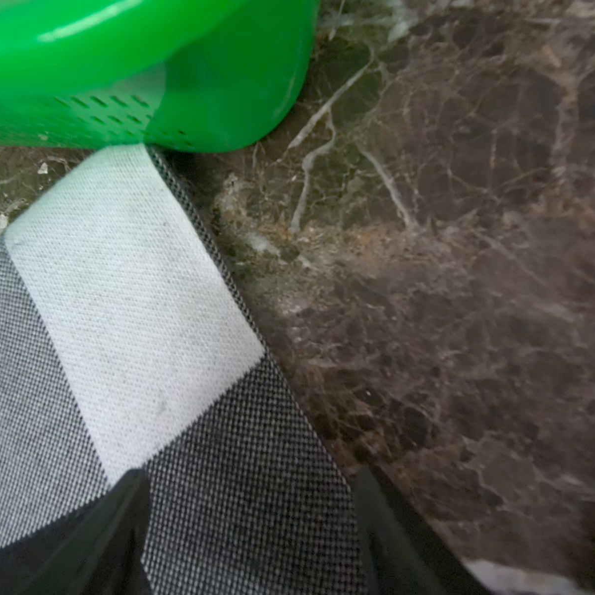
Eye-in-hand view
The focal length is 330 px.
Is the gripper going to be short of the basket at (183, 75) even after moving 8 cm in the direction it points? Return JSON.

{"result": false}

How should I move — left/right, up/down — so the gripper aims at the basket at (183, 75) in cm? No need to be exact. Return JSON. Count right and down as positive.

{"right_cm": -2, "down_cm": -10}

